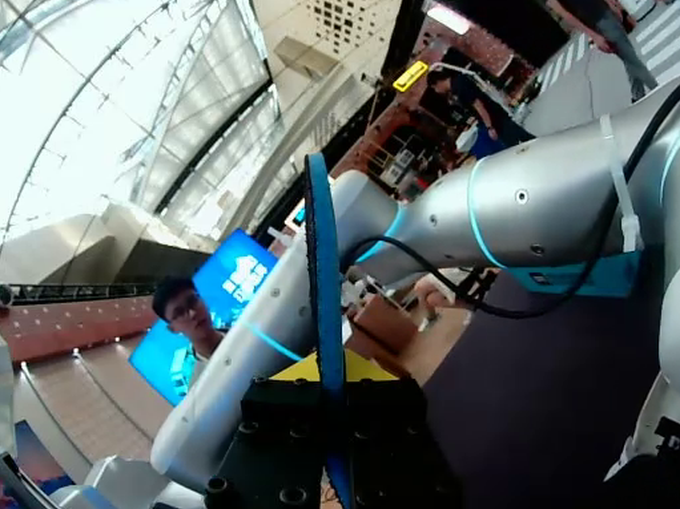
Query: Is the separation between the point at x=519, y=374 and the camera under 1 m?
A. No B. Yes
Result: B
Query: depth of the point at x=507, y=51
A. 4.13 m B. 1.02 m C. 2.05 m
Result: A
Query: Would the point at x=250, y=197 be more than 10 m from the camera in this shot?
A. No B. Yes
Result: A
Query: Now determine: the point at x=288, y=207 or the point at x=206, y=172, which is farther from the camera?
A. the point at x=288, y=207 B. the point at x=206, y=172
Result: A
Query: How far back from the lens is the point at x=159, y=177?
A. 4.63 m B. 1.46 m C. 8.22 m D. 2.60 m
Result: A
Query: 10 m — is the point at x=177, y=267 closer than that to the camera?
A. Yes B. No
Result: A
